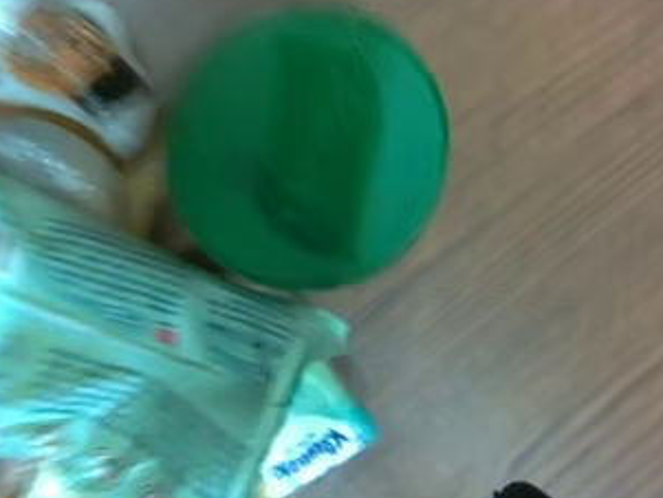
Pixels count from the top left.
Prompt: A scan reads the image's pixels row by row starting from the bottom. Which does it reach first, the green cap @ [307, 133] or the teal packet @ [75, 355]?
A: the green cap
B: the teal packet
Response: B

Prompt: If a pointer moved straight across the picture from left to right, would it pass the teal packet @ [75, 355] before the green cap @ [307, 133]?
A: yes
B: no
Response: A

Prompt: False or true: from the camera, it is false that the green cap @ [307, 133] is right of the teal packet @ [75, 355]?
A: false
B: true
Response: A

